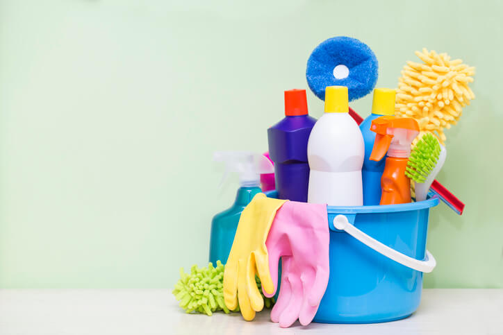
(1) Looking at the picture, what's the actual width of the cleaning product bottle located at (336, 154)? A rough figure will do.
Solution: 0.1 m
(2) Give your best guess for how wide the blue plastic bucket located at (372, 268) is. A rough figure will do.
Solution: 0.3 m
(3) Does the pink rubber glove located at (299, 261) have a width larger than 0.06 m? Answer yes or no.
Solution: Yes
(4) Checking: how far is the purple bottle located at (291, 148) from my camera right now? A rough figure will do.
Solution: 1.5 m
